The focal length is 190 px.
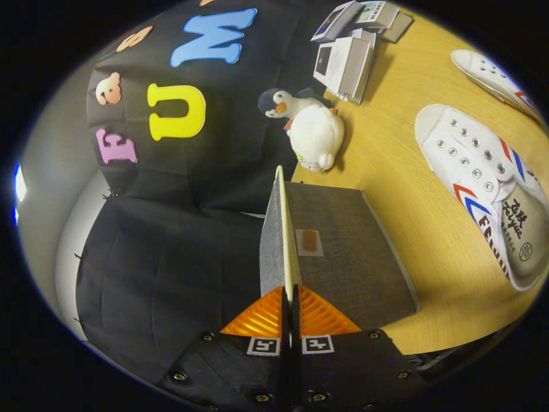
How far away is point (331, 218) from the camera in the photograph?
25.7cm

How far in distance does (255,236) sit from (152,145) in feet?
2.71

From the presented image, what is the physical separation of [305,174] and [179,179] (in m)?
0.73

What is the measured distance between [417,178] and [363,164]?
150 millimetres

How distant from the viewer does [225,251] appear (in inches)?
37.79

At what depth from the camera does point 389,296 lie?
173 millimetres

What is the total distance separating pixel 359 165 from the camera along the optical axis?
36.4 cm

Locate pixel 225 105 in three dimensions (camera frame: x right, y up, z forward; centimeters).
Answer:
(-21.4, 48.0, 65.5)

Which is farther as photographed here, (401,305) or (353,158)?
(353,158)

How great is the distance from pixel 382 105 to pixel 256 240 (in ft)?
3.08

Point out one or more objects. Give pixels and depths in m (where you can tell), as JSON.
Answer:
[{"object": "table", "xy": [410, 137], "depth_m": 0.216}, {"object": "soft toy penguin", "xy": [310, 129], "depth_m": 0.397}, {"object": "black wall", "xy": [159, 240], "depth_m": 0.914}, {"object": "storage box", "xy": [342, 257], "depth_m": 0.208}, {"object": "white shoe", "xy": [485, 189]}]

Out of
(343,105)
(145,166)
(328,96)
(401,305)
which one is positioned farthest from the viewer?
(145,166)

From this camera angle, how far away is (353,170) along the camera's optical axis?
1.276 ft

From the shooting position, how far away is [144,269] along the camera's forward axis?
30.96 inches

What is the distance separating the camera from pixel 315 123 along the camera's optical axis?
15.22 inches

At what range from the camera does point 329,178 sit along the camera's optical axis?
51.4cm

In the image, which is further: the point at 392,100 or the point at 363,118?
the point at 363,118

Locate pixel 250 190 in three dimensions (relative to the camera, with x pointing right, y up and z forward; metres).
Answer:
(-0.136, 0.100, 1.064)
